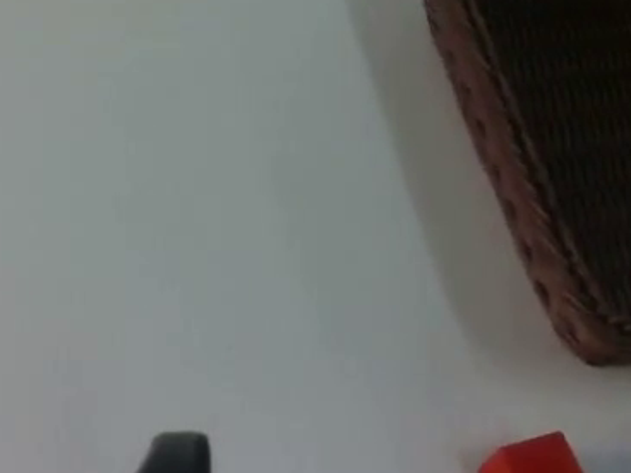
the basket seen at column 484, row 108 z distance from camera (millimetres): 525
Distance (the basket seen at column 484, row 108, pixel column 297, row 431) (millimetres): 187
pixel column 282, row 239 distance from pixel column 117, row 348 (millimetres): 97
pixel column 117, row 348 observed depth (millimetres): 455
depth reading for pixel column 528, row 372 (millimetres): 489
